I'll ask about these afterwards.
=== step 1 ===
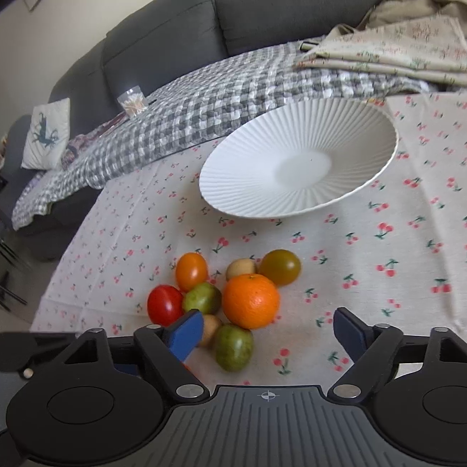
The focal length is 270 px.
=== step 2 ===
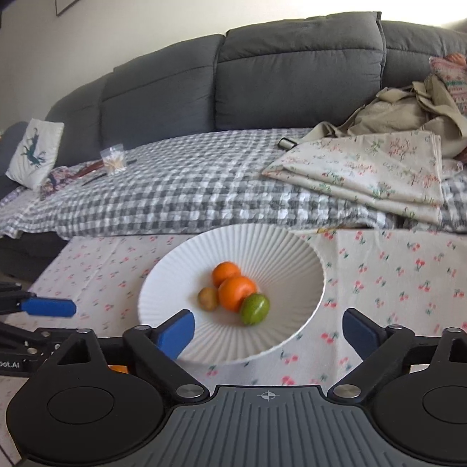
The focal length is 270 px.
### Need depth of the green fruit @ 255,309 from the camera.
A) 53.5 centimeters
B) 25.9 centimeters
B

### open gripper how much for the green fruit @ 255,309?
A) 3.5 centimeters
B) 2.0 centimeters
A

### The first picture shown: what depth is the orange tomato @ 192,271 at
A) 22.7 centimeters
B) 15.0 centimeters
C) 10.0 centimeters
A

